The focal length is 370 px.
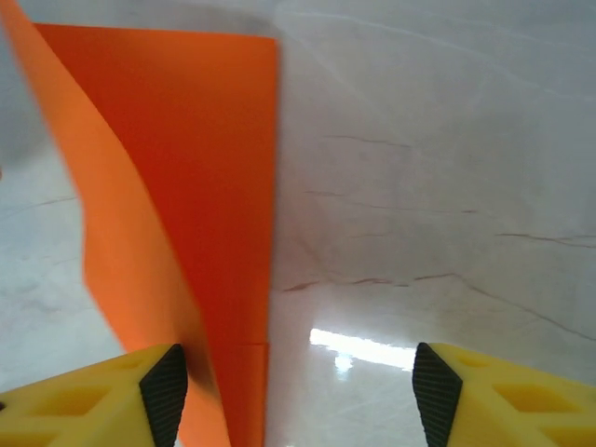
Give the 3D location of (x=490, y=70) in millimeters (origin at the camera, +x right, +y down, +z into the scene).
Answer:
(47, -37, 87)

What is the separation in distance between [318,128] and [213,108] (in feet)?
0.114

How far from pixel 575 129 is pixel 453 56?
33mm

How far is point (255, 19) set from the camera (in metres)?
0.110

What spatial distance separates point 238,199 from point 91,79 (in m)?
0.067

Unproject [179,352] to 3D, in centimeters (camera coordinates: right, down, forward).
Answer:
(-2.8, 3.1, 8.9)

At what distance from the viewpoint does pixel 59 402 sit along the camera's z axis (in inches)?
2.68

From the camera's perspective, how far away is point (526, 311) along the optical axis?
0.093 metres

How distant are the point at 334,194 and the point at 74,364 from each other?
0.523 feet

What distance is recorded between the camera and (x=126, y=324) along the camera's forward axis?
0.149 m

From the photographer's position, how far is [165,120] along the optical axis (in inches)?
4.73

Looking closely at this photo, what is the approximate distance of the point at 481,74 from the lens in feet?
0.290

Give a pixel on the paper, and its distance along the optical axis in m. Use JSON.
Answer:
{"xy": [187, 168], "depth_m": 0.121}

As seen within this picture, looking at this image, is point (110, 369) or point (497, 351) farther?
point (497, 351)

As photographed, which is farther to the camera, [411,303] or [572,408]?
[411,303]

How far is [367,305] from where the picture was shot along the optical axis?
111mm

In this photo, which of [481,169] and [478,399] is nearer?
[478,399]

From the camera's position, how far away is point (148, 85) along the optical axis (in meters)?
0.120
